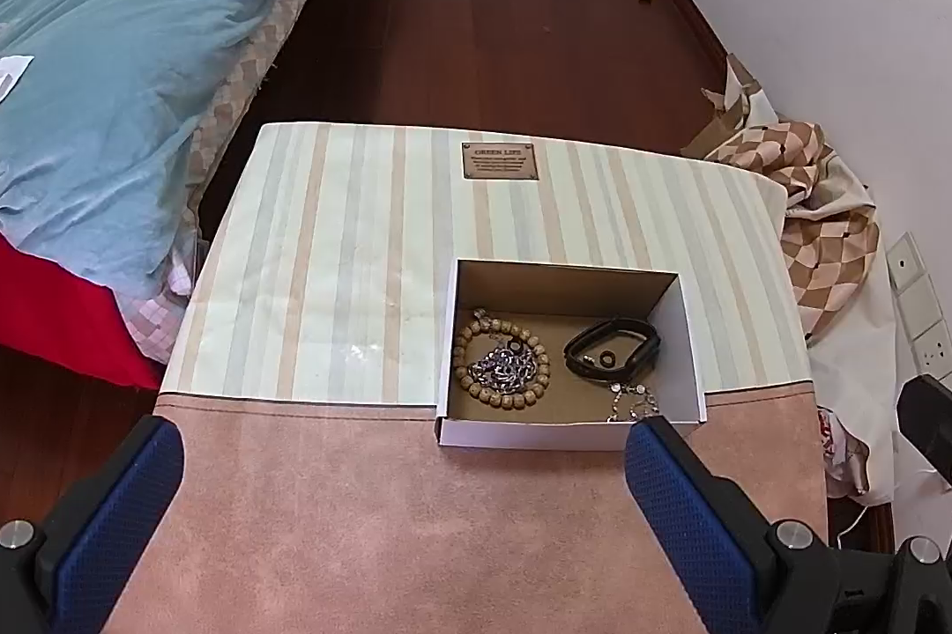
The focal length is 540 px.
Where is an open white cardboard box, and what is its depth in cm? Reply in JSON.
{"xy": [572, 435], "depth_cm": 33.5}
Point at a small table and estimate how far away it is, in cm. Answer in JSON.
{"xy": [308, 544], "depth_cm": 34.2}
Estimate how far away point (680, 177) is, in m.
0.520
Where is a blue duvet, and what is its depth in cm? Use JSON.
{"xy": [44, 43], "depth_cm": 44.0}
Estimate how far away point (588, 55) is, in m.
1.392
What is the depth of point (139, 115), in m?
0.445
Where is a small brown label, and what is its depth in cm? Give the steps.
Position in the image: (501, 159)
Edge pixels: (461, 161), (537, 161)
Size in pixels = 537 − 461 = 76 px
Actual size ≈ 7.8 cm
Depth = focal length × actual size / size in pixels = 540 × 7.8 / 76 = 55.4 cm
